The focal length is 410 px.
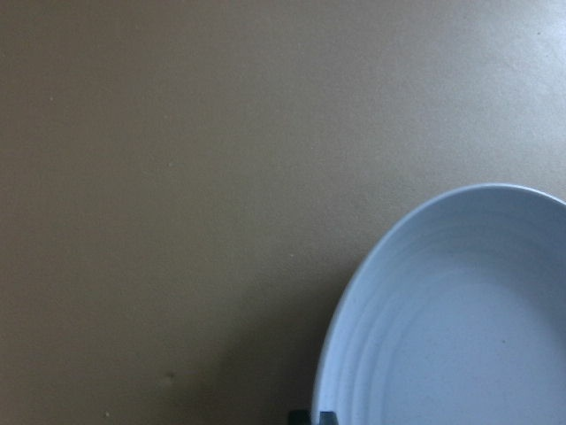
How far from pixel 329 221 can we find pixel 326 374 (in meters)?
0.071

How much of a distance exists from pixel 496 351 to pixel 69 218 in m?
0.204

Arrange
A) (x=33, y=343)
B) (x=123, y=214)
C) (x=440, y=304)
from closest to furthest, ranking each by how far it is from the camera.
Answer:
(x=33, y=343) → (x=123, y=214) → (x=440, y=304)

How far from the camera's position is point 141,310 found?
0.163 meters

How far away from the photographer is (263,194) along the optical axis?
0.192m

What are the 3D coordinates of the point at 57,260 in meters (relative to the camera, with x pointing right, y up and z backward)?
(-0.086, -0.018, -0.157)

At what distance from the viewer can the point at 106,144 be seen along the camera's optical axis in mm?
174

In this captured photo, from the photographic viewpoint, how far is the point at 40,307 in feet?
0.497

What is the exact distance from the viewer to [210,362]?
167mm

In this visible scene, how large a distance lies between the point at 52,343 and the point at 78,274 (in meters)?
0.026

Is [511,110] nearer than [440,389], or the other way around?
[440,389]

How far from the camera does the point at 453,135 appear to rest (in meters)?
0.241

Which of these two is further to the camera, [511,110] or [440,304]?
[511,110]

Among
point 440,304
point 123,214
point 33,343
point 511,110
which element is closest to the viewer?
point 33,343

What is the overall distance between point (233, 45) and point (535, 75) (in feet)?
0.694

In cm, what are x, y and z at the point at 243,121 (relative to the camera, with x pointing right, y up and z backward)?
(-1.9, 4.5, -19.8)

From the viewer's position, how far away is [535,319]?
212 millimetres

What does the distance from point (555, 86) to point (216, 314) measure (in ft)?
0.913

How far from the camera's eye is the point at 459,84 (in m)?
0.253

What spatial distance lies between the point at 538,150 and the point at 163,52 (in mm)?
233

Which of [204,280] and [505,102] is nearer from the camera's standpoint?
[204,280]

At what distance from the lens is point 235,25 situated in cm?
20.9

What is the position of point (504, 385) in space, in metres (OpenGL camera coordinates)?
(0.107, -0.083, -0.199)
